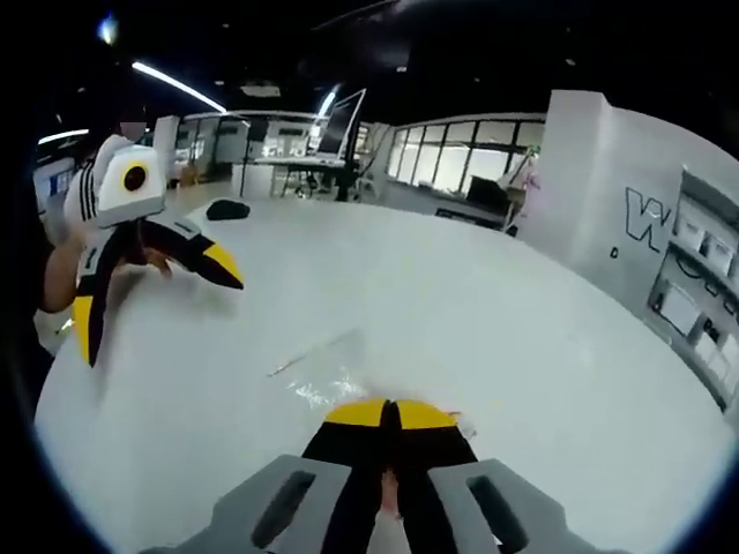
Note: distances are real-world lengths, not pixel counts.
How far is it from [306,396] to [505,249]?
780 millimetres

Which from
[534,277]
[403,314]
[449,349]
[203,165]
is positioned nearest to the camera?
[449,349]

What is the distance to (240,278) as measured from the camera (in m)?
0.202

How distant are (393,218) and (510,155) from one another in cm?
341.0

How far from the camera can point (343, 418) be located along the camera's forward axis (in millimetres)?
89

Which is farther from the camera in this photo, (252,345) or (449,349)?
(449,349)

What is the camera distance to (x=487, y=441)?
13.7cm

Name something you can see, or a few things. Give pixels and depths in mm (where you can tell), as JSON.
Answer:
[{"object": "clear resealable plastic bag", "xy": [318, 372]}, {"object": "round white table", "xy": [520, 335], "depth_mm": 280}]

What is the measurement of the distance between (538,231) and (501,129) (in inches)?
84.32

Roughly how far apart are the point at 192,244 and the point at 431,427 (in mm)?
239

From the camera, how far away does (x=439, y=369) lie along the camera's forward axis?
0.200 metres

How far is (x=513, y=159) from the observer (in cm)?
293.0

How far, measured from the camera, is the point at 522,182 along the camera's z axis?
204.4cm

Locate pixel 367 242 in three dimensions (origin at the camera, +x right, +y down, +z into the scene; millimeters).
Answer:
(-33, -90, 473)

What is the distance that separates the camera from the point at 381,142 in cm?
464.9

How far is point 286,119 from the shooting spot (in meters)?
4.168

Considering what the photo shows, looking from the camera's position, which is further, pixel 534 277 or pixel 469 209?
pixel 469 209

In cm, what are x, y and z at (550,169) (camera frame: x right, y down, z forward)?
(172.5, -125.0, 188.3)
